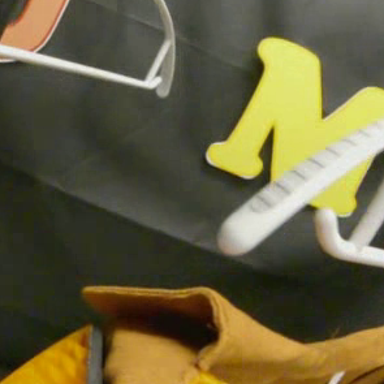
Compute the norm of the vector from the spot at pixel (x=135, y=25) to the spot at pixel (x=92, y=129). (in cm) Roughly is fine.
23

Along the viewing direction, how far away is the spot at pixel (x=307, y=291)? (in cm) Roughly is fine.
88

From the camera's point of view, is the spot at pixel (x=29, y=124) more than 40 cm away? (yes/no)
yes

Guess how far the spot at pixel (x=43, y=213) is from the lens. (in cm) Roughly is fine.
78

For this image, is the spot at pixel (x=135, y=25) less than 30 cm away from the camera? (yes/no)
no

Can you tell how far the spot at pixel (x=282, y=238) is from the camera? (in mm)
834

